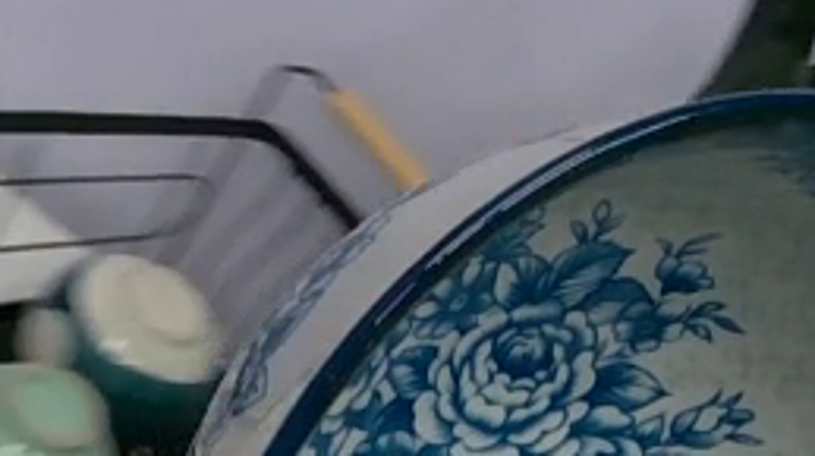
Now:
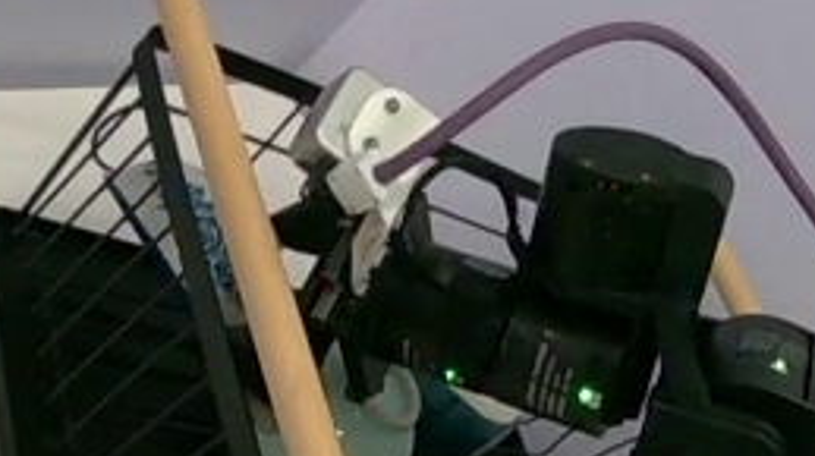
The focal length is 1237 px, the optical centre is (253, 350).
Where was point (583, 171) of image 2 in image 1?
moved
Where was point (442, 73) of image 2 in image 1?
[28, 11]
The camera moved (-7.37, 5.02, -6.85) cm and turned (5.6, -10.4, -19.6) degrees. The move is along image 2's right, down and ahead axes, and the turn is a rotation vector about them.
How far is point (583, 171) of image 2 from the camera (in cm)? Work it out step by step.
In image 1: it moved, so can't triangulate
Depth ≈ 46.5 cm
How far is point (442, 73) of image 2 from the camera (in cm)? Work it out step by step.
In image 1: (28, 11)
Lens distortion: small
Without the rotation = (28, 11) rotated by (-5.6, 10.4, 19.6) degrees = (355, 122)
Disparity in x = 355 − 442 = -87 px
Pixels from centre = 355 − 253 = 102 px
Depth = (focal length × move right − pixels from centre × move ahead) ÷ disparity = (1237 × (-7.37) − 102 × (-6.85)) ÷ (-87) = (-9116.69 − (-698.7)) ÷ (-87) = -8417.99 ÷ (-87) = 96.8 cm
